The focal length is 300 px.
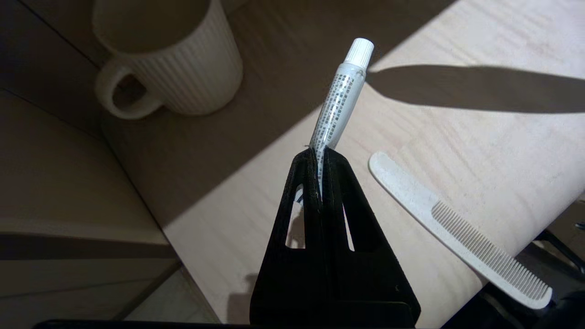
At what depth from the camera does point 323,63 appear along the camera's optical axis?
11.33 inches

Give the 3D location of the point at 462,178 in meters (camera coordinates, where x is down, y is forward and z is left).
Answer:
(0.009, 0.246, -0.142)

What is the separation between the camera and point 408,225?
238 mm

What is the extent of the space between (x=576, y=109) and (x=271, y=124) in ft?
0.884

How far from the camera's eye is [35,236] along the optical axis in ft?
0.471

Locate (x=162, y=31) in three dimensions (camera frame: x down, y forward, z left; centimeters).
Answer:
(-12.0, 25.7, 11.5)

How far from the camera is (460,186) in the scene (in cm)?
24.5

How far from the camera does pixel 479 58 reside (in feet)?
0.908

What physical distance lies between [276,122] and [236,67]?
62 mm

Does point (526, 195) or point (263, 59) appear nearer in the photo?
point (526, 195)

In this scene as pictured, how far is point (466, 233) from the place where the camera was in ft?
0.763

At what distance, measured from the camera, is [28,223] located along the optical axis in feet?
0.473

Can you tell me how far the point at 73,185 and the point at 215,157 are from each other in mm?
108

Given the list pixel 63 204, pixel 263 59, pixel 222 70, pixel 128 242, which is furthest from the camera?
pixel 263 59

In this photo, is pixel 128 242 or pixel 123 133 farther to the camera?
pixel 123 133

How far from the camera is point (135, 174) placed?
0.888 ft

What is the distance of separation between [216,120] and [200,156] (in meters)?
0.037
